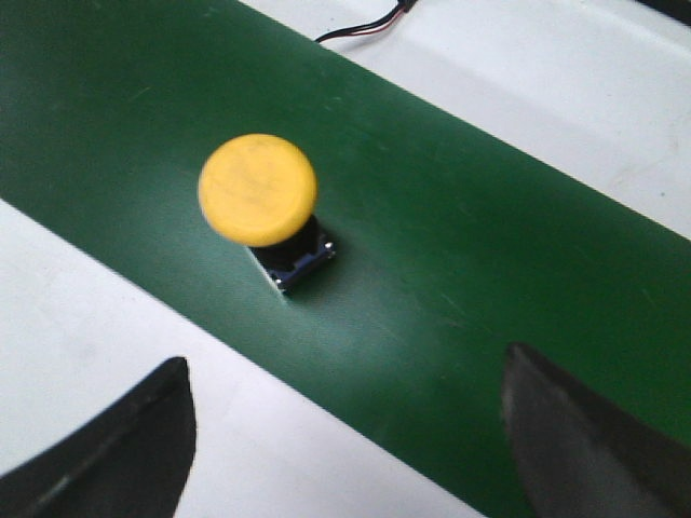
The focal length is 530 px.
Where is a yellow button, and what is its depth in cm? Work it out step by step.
Position in the image: (257, 182)
Opposite edges: (202, 171), (312, 208)
Apparent size = √((312 - 202)² + (208 - 171)²) = 116 px
Physical size ≈ 3.4 cm
Distance = focal length × physical size / apparent size = 530 × 3.4 / 116 = 15.5 cm
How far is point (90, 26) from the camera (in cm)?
27.0
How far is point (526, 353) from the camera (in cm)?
10.7
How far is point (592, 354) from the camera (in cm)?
22.6
